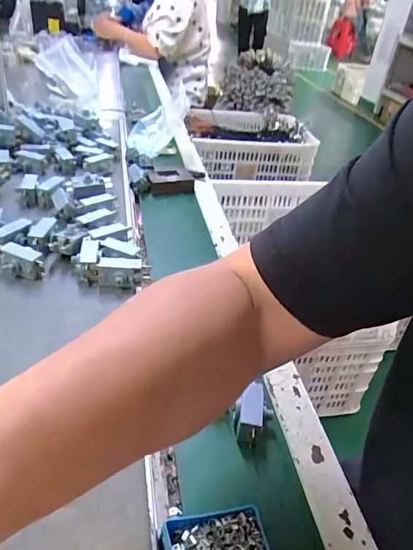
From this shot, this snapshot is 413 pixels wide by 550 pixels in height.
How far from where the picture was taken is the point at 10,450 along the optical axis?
0.122 meters

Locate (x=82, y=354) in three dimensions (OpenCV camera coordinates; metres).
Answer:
(-0.049, 0.031, 0.172)

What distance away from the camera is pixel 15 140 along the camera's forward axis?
70.7 cm

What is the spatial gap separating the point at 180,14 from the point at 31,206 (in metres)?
1.457

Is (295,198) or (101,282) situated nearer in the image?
(101,282)

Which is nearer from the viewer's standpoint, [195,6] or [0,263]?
[0,263]

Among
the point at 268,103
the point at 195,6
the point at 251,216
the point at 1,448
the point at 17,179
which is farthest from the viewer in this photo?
the point at 268,103

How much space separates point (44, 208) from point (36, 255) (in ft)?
0.528

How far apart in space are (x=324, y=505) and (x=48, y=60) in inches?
35.27

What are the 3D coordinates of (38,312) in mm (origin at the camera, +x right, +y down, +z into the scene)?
(-173, 39, 452)

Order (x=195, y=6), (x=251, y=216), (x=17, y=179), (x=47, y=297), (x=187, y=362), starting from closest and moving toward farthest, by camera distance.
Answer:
(x=187, y=362) < (x=47, y=297) < (x=17, y=179) < (x=251, y=216) < (x=195, y=6)

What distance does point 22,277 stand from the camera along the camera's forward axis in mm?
489

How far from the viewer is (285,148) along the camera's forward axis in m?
1.515

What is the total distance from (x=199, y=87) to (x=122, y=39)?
38.9 cm

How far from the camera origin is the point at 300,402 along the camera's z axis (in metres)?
0.428

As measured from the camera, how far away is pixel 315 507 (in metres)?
0.350

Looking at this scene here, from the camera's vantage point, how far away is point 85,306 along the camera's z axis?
0.470m

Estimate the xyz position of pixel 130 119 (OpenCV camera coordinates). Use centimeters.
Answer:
(-17.8, -36.7, 103.5)

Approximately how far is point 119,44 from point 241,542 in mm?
1991

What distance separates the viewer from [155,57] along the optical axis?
5.532 ft

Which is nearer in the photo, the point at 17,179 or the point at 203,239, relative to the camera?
the point at 17,179

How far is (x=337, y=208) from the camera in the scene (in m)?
0.287

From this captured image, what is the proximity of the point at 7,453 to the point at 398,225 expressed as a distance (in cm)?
25.3
